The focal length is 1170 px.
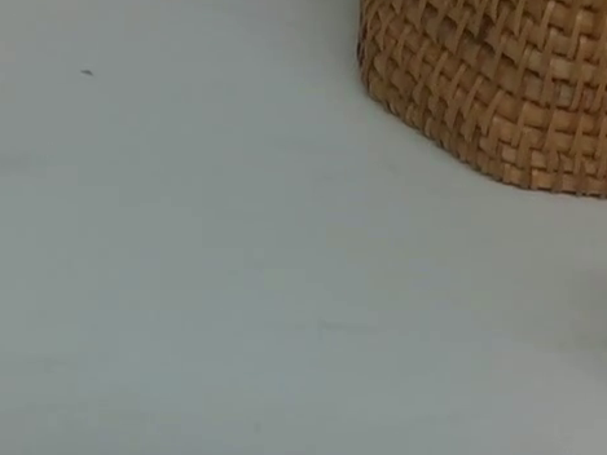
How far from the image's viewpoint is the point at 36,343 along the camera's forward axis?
262 mm

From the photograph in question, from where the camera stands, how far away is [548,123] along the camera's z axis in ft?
1.02

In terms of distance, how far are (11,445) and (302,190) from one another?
0.11m

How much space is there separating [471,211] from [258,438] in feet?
0.34

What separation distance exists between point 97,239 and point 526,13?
121 mm

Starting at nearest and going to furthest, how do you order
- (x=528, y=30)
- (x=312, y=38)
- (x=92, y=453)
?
1. (x=92, y=453)
2. (x=528, y=30)
3. (x=312, y=38)

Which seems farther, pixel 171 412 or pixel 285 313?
pixel 285 313

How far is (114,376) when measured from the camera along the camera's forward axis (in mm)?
258

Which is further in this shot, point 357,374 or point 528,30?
point 528,30

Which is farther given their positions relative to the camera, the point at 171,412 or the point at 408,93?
the point at 408,93

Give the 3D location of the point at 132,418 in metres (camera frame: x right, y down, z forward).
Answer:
(-0.037, 0.041, 0.251)

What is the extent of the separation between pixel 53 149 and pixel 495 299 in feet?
0.40

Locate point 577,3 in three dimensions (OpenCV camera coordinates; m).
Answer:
(0.066, -0.054, 0.290)

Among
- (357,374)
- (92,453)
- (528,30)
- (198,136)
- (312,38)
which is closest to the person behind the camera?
(92,453)

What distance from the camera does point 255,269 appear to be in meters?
0.29

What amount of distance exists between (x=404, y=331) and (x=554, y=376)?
0.04 metres

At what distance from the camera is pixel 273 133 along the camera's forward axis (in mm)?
335

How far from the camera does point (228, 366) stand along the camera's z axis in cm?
26.6

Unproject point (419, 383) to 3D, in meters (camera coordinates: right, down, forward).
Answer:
(0.027, 0.036, 0.271)

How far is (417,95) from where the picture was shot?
1.104 feet

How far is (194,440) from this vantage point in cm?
24.8

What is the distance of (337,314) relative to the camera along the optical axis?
0.28 m
